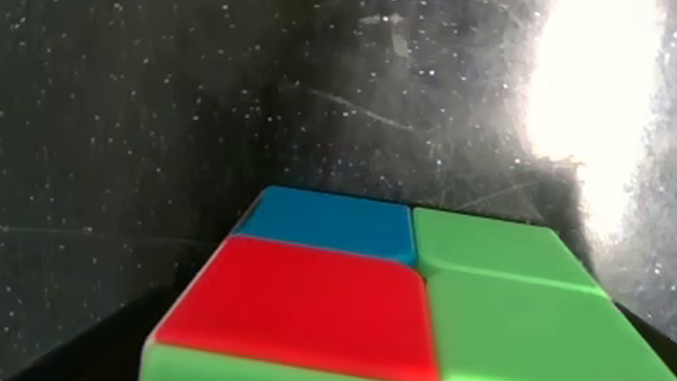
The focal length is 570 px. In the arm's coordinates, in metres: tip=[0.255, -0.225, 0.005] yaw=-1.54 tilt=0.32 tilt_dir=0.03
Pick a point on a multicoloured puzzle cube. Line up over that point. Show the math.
Multicoloured puzzle cube: pixel (376, 319)
Spot straight below the gripper: (392, 296)
Gap right in the image ≈ -0.001 m
Gap up in the image ≈ 0.019 m, ignoring height (the point only appears below the landing spot because of the viewpoint)
Image right, in the arm's axes = (cos(yaw), sin(yaw)) = (cos(-1.54), sin(-1.54)) = (0.031, -1.000)
Image up, in the arm's axes = (-sin(yaw), cos(yaw)) = (1.000, 0.031)
Move = gap right × image right + gap up × image up = -0.001 × (0.031, -1.000) + 0.019 × (1.000, 0.031) = (0.019, 0.002) m
New position = tip + move = (0.255, -0.225) + (0.019, 0.002) = (0.274, -0.223) m
Distance to move = √(0.019² + 0.002²) = 0.019 m
Lined up before moving (within 0.02 m)? 0.019 < 0.02, so yes
